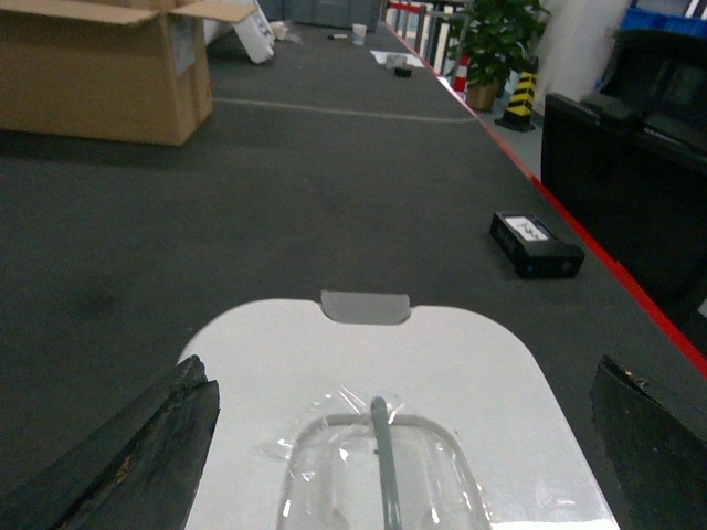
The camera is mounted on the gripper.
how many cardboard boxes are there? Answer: there's one cardboard box.
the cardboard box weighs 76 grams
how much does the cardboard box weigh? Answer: 76 grams
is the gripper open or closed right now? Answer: it's open
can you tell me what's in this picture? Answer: a robot gripper's view of a white panel with a clear plastic-wrapped piece on it, lying on a dark surface with a small black box and a cardboard box further back.
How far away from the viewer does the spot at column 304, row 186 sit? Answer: Roughly 85.9 cm from the viewpoint.
